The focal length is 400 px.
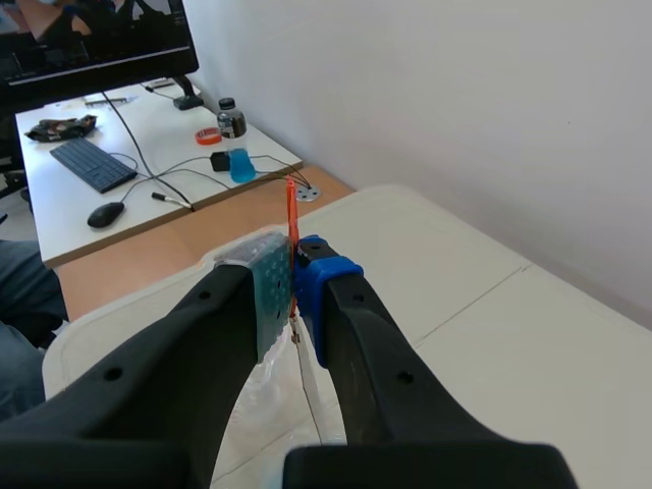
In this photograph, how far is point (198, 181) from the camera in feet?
3.686

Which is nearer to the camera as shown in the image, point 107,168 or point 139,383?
point 139,383

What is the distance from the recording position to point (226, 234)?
37.60 inches

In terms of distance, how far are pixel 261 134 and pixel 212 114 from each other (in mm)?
287

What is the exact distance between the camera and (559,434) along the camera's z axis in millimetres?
358

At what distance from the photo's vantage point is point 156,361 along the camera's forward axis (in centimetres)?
6.8

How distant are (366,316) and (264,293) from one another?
0.036m

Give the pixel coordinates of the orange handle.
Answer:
[292, 227]

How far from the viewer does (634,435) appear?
354 millimetres

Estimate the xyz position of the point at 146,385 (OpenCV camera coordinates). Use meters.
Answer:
(-0.030, 0.023, 0.064)

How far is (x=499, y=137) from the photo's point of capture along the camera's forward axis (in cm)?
64.9

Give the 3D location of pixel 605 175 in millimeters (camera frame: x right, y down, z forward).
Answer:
(375, -91, 538)

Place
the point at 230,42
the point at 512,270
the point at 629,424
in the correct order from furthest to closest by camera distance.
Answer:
the point at 230,42 → the point at 512,270 → the point at 629,424

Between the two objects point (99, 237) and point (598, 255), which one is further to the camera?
point (99, 237)

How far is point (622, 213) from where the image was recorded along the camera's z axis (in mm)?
541

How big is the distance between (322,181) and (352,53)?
1.189 feet

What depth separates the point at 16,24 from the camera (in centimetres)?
106.7

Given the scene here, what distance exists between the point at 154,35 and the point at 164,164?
0.418 m
